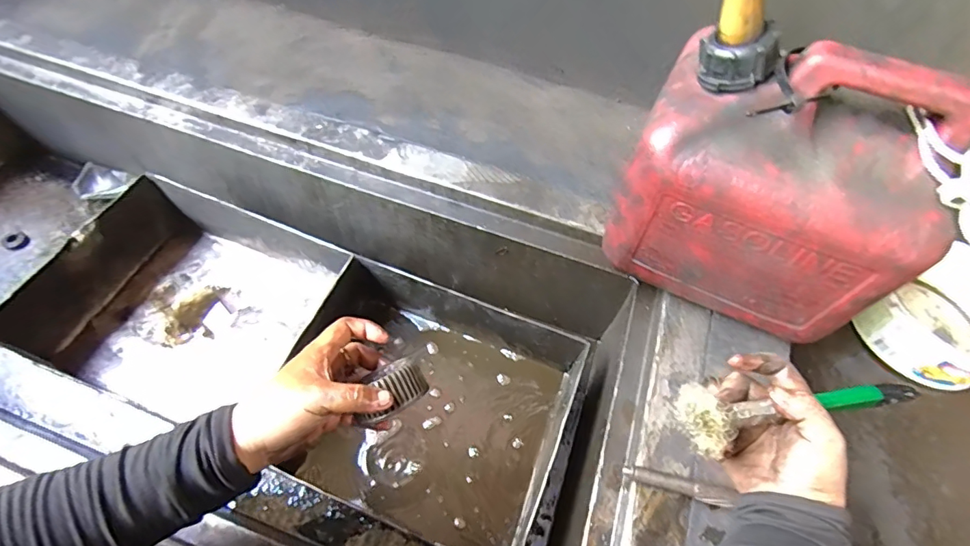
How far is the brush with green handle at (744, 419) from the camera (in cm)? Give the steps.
Endpoints: (677, 393), (919, 395)
Physical size: about 17.6 cm
Apparent size = sqrt((919 - 677)^2 + (395 - 393)^2) = 242 px
Focal length: about 480 px
Depth = focal length * physical size / apparent size = 480 * 17.6 / 242 = 34.9 cm
